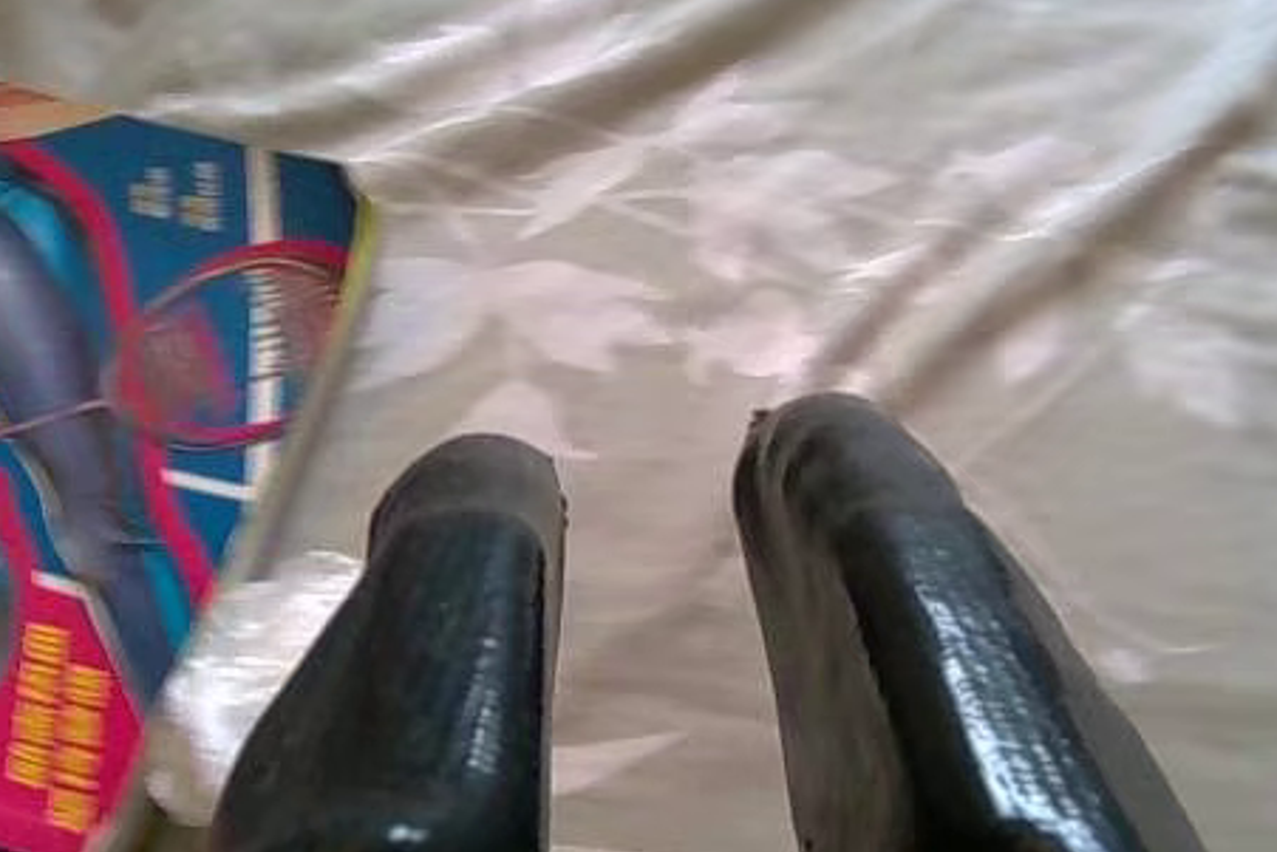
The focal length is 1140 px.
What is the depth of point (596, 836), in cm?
22.8
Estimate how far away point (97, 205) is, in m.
0.245
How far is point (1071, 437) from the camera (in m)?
0.286
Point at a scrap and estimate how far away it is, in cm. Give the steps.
Position in the image: (250, 672)
Endpoints: (156, 797), (309, 552)
Span in the image = √((309 - 156)² + (797 - 552)²) = 289 px
Physical span ≈ 5.6 cm
Distance from the camera = focal length · physical span / span in the image = 1140 · 5.6 / 289 = 22.1 cm
